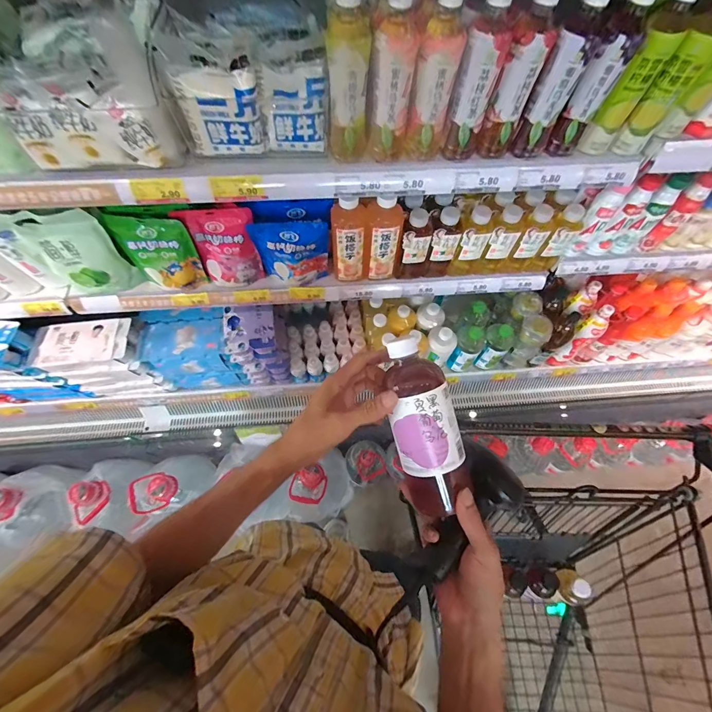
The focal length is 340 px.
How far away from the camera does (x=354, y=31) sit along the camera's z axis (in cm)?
43.2

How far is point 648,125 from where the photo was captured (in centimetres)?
54.7

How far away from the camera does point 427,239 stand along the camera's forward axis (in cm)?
75.2

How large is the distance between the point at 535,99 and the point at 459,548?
25.32 inches

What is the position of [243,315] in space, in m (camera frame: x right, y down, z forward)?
(-0.310, -0.112, 0.925)

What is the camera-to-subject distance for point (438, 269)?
871 millimetres

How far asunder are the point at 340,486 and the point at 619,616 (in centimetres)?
74.2

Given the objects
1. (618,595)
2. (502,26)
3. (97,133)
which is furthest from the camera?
(618,595)

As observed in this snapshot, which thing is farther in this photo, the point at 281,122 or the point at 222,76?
the point at 281,122

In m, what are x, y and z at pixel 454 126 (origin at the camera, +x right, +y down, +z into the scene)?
(0.160, -0.374, 0.549)

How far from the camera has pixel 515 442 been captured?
51.30 inches

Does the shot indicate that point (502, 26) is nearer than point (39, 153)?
Yes

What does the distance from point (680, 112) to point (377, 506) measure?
4.198ft

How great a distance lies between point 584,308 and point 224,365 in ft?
3.561

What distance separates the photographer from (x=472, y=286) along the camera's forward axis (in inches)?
34.65

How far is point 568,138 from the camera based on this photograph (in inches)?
22.10

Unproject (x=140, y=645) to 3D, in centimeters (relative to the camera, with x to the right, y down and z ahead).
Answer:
(-16.5, 22.1, 25.7)

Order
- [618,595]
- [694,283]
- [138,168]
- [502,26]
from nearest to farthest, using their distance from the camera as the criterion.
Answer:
[502,26] → [138,168] → [618,595] → [694,283]

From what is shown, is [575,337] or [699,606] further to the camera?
[575,337]

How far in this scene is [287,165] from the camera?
57.2 cm

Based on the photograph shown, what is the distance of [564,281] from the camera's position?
1.051 m

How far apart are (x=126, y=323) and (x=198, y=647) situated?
0.866 m

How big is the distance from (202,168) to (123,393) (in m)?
0.796
